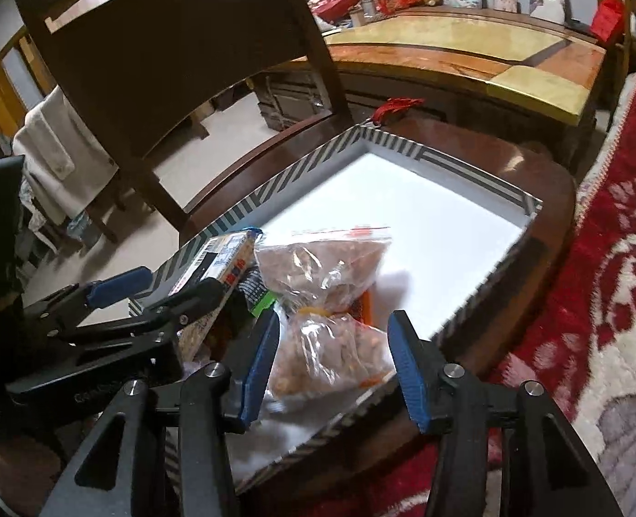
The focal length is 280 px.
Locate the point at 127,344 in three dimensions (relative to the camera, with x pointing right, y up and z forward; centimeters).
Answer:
(-7.4, -3.4, 8.8)

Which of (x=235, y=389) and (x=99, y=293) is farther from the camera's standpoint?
(x=99, y=293)

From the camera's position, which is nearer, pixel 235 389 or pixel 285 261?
pixel 235 389

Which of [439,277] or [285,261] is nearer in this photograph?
[285,261]

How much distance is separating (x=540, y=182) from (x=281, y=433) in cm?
31.0

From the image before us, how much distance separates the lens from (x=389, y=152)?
0.917 feet

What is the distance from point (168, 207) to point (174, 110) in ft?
0.437

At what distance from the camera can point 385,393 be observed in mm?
141

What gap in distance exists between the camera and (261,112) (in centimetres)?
137.9

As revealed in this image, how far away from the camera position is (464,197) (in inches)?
8.81

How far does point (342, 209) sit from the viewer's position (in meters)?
0.269

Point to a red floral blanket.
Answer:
(610, 272)

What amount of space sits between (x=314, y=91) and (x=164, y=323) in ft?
3.085

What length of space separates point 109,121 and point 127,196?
1.778 metres

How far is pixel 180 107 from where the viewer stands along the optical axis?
30.4 centimetres

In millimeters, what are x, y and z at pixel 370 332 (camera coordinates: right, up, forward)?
(28, -41, 149)

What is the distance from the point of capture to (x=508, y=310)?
0.159m

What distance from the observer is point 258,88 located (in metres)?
1.194
